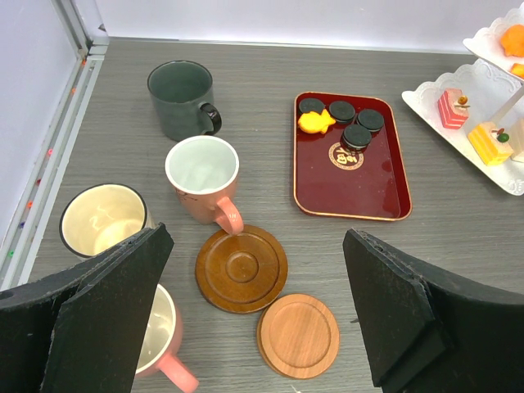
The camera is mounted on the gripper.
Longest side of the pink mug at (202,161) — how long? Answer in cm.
Roughly 10.8 centimeters.

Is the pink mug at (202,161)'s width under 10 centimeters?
Yes.

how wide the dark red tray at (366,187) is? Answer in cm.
Roughly 16.6 centimeters.

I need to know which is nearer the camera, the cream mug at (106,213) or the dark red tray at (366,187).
The cream mug.

